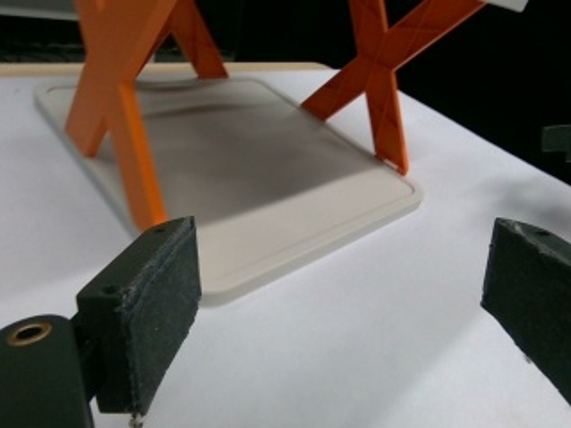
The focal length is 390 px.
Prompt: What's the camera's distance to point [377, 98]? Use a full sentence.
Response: The camera sees point [377, 98] at a depth of 35.5 centimetres.

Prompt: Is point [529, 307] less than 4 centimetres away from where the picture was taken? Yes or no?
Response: no

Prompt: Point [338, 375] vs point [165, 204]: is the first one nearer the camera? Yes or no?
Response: yes

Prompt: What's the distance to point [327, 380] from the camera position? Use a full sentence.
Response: Point [327, 380] lies at roughly 18.9 centimetres from the camera.

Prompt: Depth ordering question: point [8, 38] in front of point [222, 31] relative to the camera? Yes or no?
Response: yes

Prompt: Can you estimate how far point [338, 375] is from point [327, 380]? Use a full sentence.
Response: Point [338, 375] lies at a distance from point [327, 380] of about 0.7 centimetres.

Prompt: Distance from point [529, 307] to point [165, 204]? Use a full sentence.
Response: The segment joining point [165, 204] and point [529, 307] has a length of 21.3 centimetres.

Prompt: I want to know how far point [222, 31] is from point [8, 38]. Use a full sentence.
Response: Taking depth into account, point [222, 31] and point [8, 38] are 117.4 centimetres apart.

